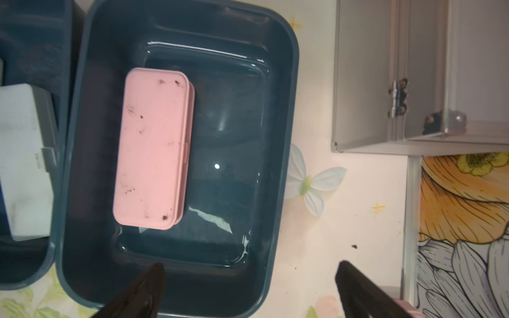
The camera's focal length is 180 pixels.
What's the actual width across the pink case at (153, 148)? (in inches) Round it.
4 in

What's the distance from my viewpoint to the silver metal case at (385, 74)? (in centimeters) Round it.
17 cm

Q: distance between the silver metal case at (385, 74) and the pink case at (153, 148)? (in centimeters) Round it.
28 cm

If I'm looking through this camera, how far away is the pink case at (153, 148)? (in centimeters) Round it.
24 cm

